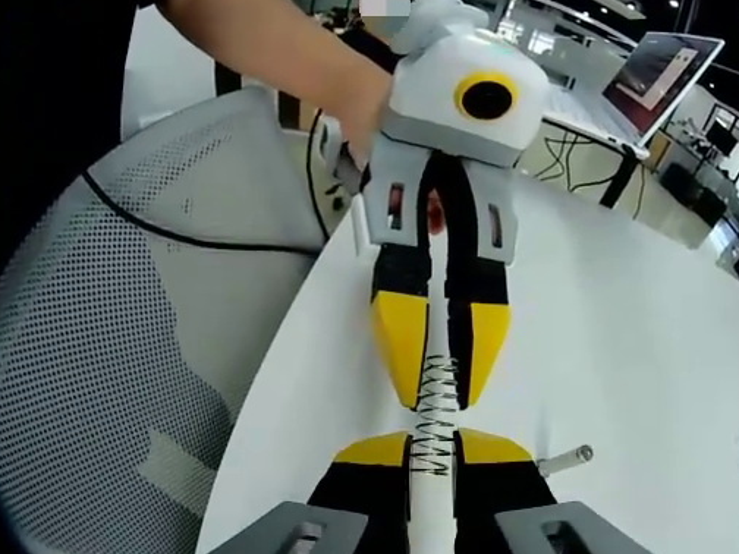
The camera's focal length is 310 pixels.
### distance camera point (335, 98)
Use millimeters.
Around 205 mm

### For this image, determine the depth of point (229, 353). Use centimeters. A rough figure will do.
Around 23 cm

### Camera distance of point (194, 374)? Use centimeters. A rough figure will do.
Around 20 cm

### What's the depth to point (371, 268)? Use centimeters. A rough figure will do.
Around 30 cm

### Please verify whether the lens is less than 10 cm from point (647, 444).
Nope

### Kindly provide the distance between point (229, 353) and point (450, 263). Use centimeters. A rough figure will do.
Around 18 cm

